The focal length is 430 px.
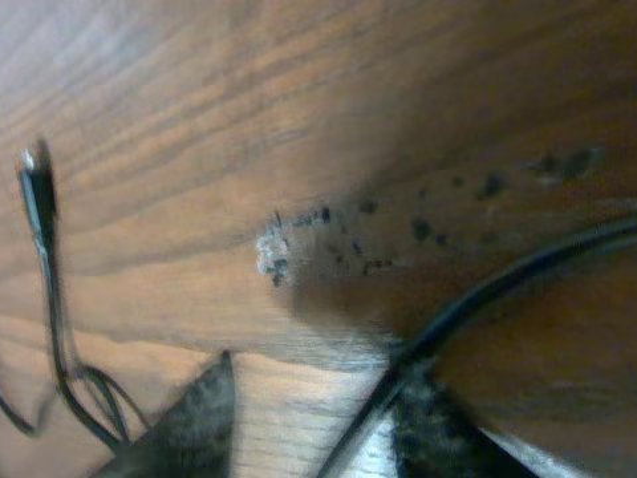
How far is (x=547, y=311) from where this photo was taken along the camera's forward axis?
7.8 centimetres

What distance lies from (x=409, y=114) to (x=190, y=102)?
0.189 ft

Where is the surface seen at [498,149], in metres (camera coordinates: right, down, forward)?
(0.031, -0.016, 0.076)

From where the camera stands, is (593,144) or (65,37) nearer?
(593,144)

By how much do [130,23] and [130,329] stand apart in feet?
0.32

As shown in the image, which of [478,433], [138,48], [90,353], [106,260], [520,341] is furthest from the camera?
[90,353]

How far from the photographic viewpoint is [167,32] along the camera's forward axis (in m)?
0.11

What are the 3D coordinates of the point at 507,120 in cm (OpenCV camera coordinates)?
(3.2, -2.0, 7.4)

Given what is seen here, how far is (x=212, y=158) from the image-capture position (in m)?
0.11

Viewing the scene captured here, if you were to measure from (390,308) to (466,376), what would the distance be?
20mm

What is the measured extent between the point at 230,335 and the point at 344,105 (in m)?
0.07

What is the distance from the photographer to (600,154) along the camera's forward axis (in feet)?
0.23

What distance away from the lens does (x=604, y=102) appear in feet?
0.22

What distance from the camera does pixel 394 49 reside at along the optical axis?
8.1cm

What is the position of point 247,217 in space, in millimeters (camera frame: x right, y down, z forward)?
(-18, -6, 109)

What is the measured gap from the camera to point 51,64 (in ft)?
0.44

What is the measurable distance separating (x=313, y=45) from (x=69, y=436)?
210 millimetres

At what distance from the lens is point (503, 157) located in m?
0.08

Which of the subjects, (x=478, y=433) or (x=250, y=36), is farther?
(x=250, y=36)

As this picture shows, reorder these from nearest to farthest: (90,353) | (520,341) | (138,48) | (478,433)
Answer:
(478,433) < (520,341) < (138,48) < (90,353)

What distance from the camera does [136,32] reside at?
0.11 meters

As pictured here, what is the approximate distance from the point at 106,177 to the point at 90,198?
0.043 feet

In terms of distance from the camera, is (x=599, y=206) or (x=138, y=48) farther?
(x=138, y=48)
